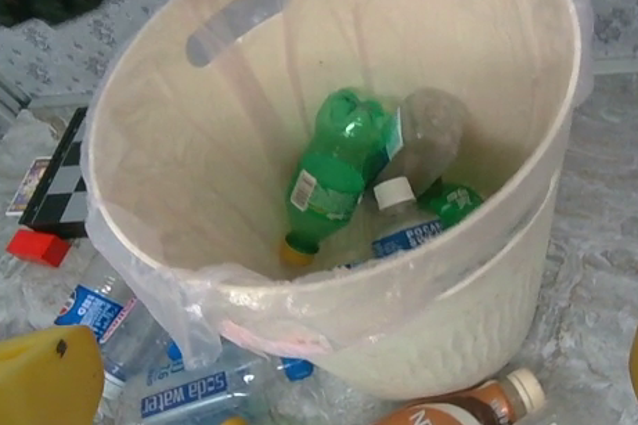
### Which side, right or left, should the arm veer to deliberately nudge the bin near (469, 337)?
Options: right | left
right

### Would a gripper entering from the right border of the photo reach the bin near (469, 337) sooner than one entering from the left border?
Options: no | yes
yes

